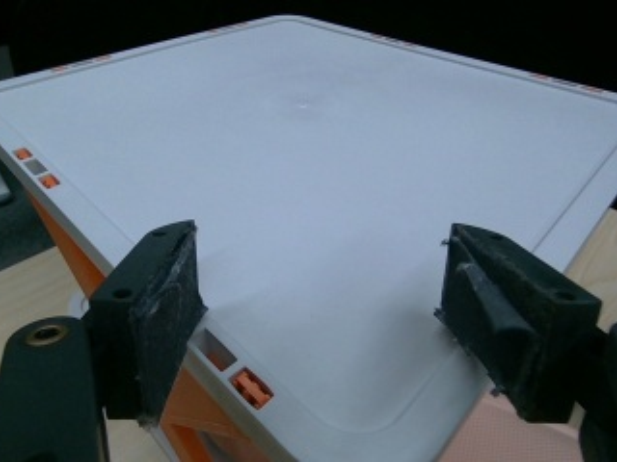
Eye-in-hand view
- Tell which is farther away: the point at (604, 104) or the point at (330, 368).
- the point at (604, 104)
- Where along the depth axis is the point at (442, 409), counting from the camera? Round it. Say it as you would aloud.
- eight centimetres
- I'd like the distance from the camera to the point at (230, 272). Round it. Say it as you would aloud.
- eleven centimetres
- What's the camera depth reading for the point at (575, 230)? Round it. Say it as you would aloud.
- fourteen centimetres
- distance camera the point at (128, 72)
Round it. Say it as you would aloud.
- twenty-three centimetres
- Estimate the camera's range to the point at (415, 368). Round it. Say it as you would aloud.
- nine centimetres
